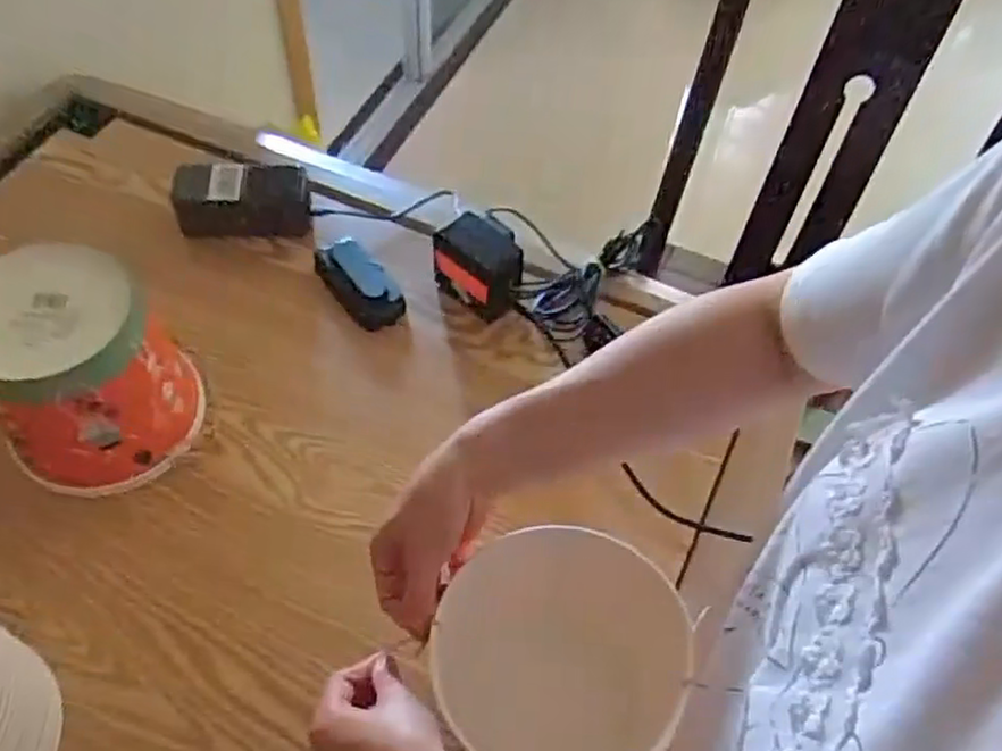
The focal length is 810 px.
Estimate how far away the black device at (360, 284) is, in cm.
78.1
